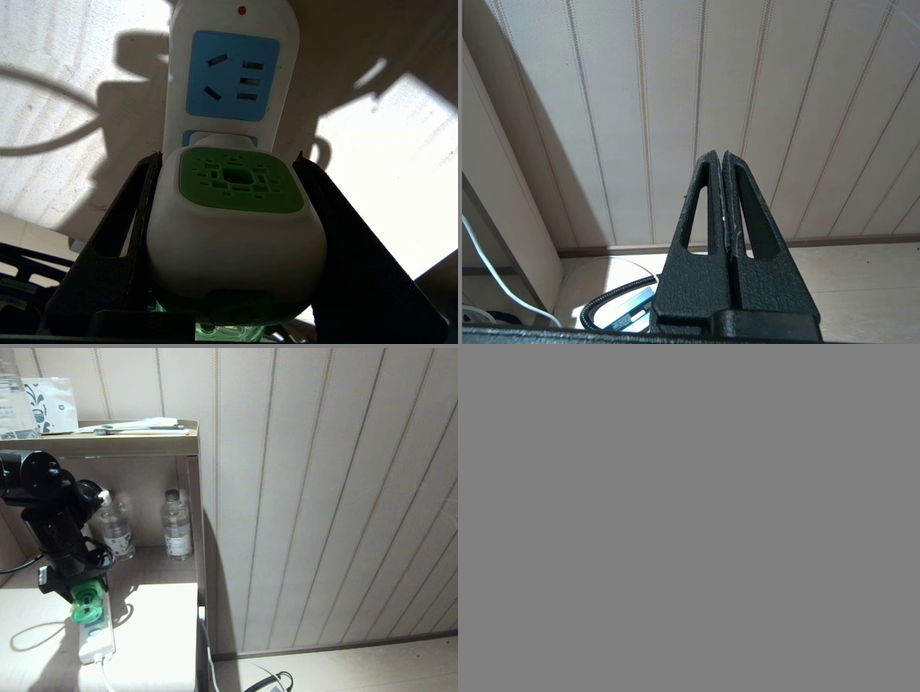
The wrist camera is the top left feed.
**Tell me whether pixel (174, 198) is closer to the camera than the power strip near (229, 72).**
Yes

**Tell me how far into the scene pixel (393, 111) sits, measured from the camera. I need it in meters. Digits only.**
0.184

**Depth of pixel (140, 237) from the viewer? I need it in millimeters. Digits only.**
81

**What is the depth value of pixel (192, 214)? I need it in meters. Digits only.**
0.074

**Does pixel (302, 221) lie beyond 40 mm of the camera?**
Yes

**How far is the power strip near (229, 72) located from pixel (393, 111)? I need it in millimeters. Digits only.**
116

